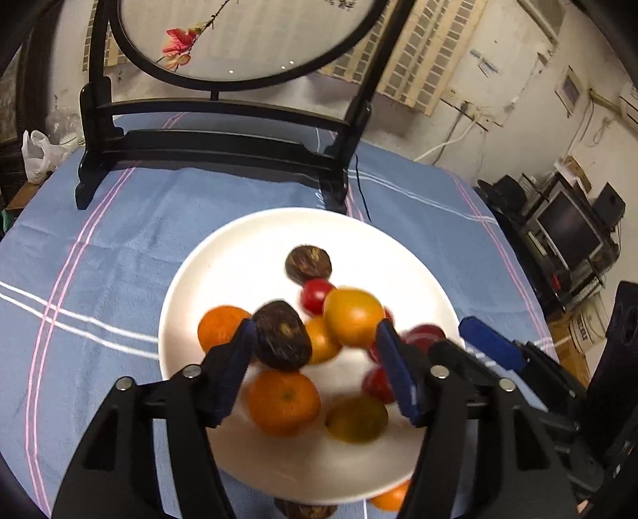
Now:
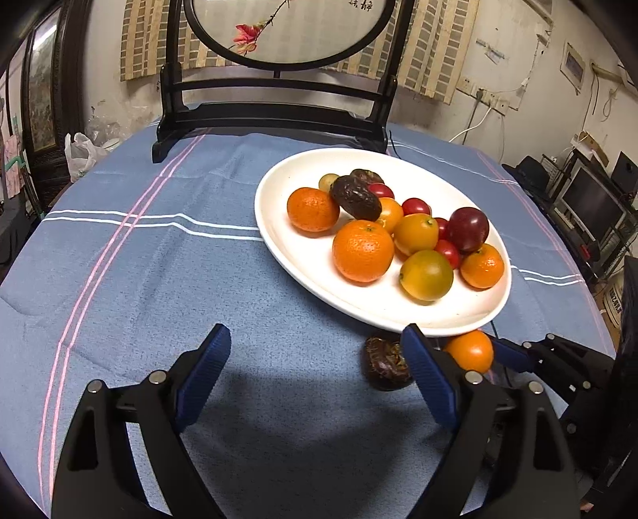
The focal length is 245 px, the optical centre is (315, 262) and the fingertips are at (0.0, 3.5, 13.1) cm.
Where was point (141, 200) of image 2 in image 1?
[59, 281]
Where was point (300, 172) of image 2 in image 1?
[227, 252]
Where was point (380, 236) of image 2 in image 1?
[300, 402]
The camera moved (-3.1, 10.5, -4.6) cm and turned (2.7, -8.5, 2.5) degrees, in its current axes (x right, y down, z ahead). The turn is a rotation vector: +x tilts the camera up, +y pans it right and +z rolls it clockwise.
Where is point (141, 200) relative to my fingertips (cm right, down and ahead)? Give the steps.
Same point in image 1: (59, 281)
Lens distortion: too large to triangulate
Estimated depth ≈ 21.5 cm
Right of the camera ≈ -19.2 cm
Down from the camera ≈ -6.9 cm
Offset = (right, down, depth) − fingertips = (-19.2, -6.9, 21.5) − (0.0, 3.5, 13.1) = (-19.2, -10.4, 8.4) cm
Would closing now pinch that exact spot? no
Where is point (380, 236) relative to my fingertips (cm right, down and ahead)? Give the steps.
Same point in image 1: (300, 402)
Lens distortion: too large to triangulate
Estimated depth ≈ 16.5 cm
Right of the camera = (x − centre x) × depth ÷ focal length = (380 − 315) × 16.5 ÷ 245 = 4.4 cm
Down from the camera = (y − centre y) × depth ÷ focal length = (236 − 262) × 16.5 ÷ 245 = -1.8 cm
Offset = (right, down, depth) − fingertips = (4.4, -1.8, 16.5) − (0.0, 3.5, 13.1) = (4.4, -5.3, 3.4) cm
Would closing now pinch that exact spot? no
